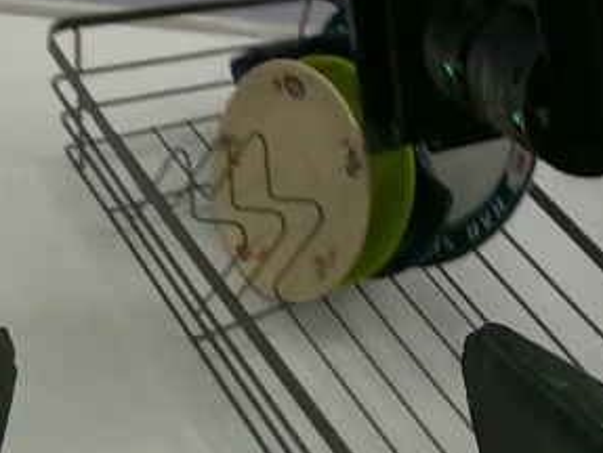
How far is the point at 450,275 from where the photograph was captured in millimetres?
625

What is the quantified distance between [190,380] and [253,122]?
0.171 m

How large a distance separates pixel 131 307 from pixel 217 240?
89 millimetres

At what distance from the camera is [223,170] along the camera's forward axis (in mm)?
556

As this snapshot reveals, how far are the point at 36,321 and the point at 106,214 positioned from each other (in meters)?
0.101

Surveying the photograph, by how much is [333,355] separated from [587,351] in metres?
0.215

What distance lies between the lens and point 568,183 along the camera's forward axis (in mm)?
764

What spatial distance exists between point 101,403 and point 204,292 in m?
0.109

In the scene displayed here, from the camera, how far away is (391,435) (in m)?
0.506

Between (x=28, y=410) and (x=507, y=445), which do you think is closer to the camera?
(x=507, y=445)

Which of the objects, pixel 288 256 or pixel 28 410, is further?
pixel 288 256

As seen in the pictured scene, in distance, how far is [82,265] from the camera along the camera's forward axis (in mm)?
514

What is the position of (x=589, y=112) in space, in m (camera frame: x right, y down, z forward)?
(0.088, -0.035, 0.256)

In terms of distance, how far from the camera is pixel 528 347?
12.5 cm

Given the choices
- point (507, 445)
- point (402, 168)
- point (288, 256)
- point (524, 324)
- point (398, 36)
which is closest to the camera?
point (507, 445)

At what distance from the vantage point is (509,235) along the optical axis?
0.679m

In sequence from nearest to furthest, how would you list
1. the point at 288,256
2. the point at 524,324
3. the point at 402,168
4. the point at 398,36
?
the point at 398,36 → the point at 402,168 → the point at 288,256 → the point at 524,324

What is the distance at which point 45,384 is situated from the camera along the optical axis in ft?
1.475

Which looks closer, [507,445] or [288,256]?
[507,445]

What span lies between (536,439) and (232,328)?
1.357 ft

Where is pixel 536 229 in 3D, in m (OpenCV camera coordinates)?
(0.199, 0.003, 0.703)

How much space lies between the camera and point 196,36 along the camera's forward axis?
72.7cm

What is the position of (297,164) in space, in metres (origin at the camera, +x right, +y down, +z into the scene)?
(-0.003, -0.038, 0.516)
